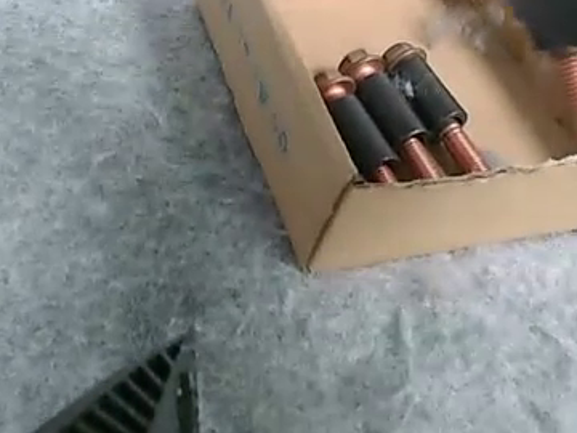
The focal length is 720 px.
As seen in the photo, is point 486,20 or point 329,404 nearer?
point 329,404

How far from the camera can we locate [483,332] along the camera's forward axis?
9.82 inches

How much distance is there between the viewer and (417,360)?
237mm

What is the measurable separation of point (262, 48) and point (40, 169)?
0.293 ft

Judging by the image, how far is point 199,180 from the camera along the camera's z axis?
10.44 inches

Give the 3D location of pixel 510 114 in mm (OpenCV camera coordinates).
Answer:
(97, -44, 326)

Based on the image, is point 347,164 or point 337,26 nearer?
point 347,164

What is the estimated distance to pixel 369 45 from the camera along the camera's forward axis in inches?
13.22

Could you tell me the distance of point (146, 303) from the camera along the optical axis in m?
0.23

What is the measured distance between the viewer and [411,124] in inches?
11.07

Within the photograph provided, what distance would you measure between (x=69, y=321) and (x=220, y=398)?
0.170 feet

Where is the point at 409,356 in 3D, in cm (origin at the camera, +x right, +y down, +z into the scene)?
(3.9, 4.6, 23.7)

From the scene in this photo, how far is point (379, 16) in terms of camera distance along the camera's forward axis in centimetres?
35.2

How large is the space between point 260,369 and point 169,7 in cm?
18.4

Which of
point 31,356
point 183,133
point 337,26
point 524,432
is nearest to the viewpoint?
point 31,356

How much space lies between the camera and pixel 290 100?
24.3cm

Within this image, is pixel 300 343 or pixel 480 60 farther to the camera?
pixel 480 60

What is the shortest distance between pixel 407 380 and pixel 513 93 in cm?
16.3

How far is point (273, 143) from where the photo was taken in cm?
26.0

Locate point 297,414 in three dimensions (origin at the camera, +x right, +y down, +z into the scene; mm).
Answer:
(3, 59, 215)

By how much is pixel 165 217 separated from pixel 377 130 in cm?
8.7

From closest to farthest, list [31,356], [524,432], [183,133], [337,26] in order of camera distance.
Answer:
[31,356] < [524,432] < [183,133] < [337,26]

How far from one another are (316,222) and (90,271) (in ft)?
0.25
